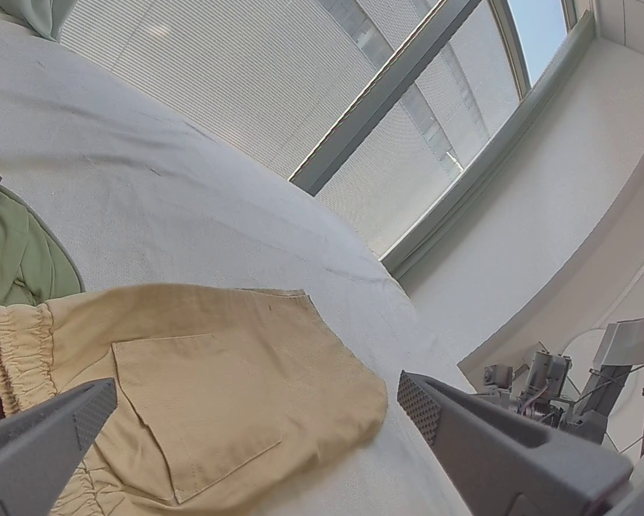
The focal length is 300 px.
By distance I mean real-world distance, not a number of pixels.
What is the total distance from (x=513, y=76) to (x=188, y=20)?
2.157 m

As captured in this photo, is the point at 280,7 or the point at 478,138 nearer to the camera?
the point at 280,7

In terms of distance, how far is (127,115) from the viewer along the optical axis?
22.03 inches

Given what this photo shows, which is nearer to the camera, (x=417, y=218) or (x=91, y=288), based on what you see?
(x=91, y=288)

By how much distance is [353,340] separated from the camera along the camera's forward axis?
599 millimetres

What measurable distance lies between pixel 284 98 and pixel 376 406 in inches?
50.33

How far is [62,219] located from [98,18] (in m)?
1.021

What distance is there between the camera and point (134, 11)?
0.721 metres

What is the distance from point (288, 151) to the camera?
146.8 centimetres

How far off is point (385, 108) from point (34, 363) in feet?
5.219

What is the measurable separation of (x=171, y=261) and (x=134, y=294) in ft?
0.554

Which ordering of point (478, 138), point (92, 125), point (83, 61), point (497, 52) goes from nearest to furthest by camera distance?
1. point (92, 125)
2. point (83, 61)
3. point (497, 52)
4. point (478, 138)

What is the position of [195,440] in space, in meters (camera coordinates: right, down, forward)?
(-0.078, 0.124, 0.174)

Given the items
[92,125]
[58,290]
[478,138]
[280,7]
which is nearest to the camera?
[58,290]

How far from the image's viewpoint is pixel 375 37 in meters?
1.249

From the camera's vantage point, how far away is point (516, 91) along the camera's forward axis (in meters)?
1.926

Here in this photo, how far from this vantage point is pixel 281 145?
1.421m

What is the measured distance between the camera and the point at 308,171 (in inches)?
60.90

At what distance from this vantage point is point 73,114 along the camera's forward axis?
37.7 cm

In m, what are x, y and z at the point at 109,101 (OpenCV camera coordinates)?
(-0.485, -0.368, 0.535)

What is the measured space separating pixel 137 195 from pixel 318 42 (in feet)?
3.886

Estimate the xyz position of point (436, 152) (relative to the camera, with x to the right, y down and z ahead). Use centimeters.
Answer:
(76.2, -65.8, 188.1)

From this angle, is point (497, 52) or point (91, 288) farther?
point (497, 52)
